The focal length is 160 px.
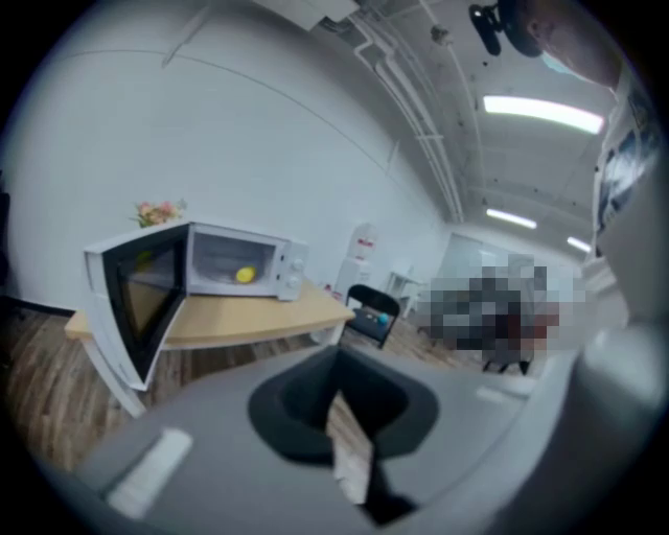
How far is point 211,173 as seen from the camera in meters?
0.84

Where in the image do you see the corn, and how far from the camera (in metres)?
(245, 276), 0.520 metres

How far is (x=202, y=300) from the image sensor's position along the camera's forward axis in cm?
42.1

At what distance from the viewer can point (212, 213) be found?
3.063ft

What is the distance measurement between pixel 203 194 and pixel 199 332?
1.04 meters

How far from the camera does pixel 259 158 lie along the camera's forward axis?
1012 mm

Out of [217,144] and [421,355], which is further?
[421,355]

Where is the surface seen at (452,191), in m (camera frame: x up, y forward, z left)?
(1.673, 2.814, -2.555)

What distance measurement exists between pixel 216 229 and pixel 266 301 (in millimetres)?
312

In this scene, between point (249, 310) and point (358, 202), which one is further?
point (358, 202)

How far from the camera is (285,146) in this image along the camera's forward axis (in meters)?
1.10

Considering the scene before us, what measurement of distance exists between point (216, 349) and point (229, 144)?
1.53 metres

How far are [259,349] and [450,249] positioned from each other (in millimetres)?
5665

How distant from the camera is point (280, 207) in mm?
1258

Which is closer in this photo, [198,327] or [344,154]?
[198,327]

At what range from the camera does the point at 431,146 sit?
5.862ft

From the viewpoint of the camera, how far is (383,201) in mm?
2122

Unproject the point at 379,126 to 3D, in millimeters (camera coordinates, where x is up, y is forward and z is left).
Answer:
(1894, 1661, -591)
